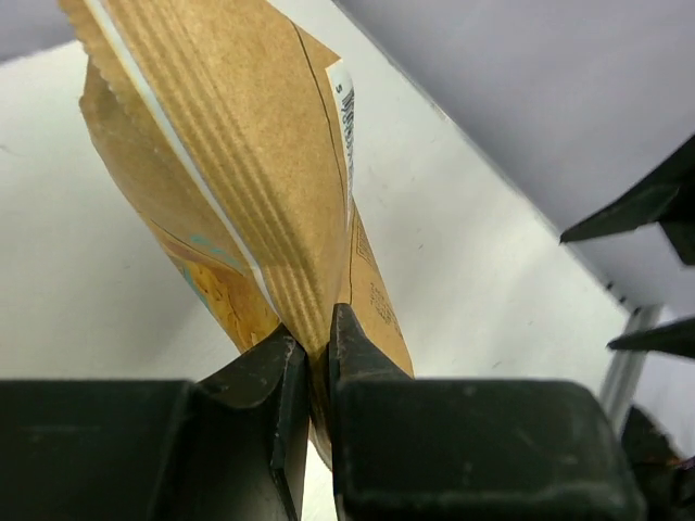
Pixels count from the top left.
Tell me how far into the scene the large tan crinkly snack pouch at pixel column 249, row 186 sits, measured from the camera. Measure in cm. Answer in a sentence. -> The camera is separated from the large tan crinkly snack pouch at pixel column 249, row 186 by 8.8 centimeters.
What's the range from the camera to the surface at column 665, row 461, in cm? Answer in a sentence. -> The surface at column 665, row 461 lies at roughly 53.1 centimeters from the camera.
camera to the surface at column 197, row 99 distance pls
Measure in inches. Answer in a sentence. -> The range from the camera to the surface at column 197, row 99 is 3.0 inches.
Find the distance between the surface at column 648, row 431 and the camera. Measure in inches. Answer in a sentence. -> The surface at column 648, row 431 sits 21.4 inches from the camera.
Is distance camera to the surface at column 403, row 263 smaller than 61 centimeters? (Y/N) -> Y
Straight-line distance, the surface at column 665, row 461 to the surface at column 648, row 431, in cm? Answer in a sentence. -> Measured in 3D, the distance from the surface at column 665, row 461 to the surface at column 648, row 431 is 3.7 centimeters.
